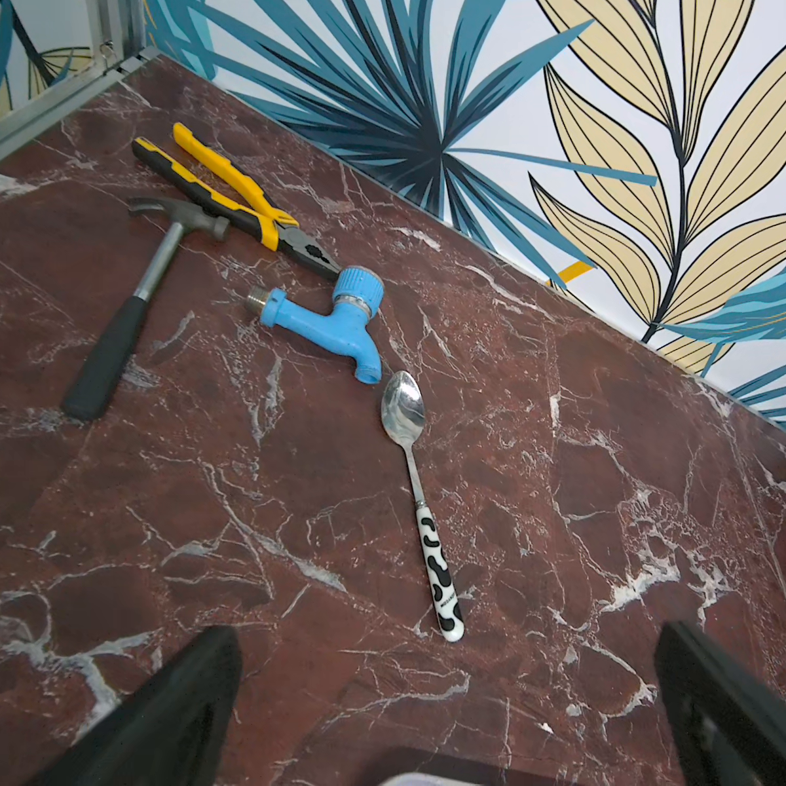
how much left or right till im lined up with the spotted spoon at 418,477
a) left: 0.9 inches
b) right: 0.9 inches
a) left: 0.9 inches
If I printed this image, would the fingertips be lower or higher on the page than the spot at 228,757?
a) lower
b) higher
b) higher
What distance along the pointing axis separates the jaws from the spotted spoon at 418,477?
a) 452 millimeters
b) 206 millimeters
b) 206 millimeters
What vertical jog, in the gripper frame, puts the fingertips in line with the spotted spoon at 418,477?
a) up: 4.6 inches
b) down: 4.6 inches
b) down: 4.6 inches
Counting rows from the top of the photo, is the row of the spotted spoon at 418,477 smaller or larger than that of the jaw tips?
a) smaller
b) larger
a) smaller
